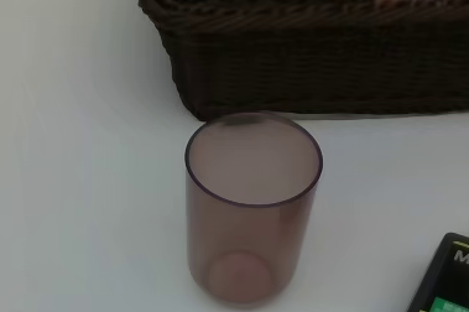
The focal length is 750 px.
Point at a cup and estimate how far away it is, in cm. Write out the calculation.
Position in the image: (251, 206)
Opposite edges: (187, 211), (309, 211)
Size in pixels = 309 - 187 = 122 px
Physical size ~ 6.4 cm
Depth = focal length * physical size / size in pixels = 750 * 6.4 / 122 = 39.3 cm
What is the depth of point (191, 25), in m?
0.464
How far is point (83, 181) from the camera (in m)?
0.520
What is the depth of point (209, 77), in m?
0.513
